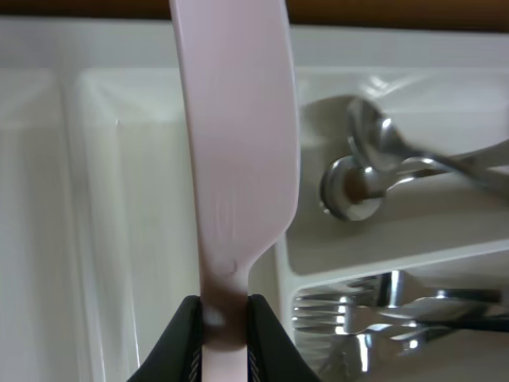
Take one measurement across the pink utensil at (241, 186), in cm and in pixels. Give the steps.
Real size ≈ 2.6 cm
Opposite edges: (194, 191), (297, 182)
Size in pixels = sqrt((297 - 194)^2 + (191 - 182)^2) = 103 px
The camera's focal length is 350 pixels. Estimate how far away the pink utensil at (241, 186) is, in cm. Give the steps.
Depth = focal length * real size / size in pixels = 350 * 2.6 / 103 = 8.8 cm
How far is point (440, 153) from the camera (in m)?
0.234
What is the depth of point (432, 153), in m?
0.230
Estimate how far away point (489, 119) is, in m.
0.247
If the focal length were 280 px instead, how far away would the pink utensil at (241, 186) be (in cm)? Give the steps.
Depth = focal length * real size / size in pixels = 280 * 2.6 / 103 = 7.1 cm
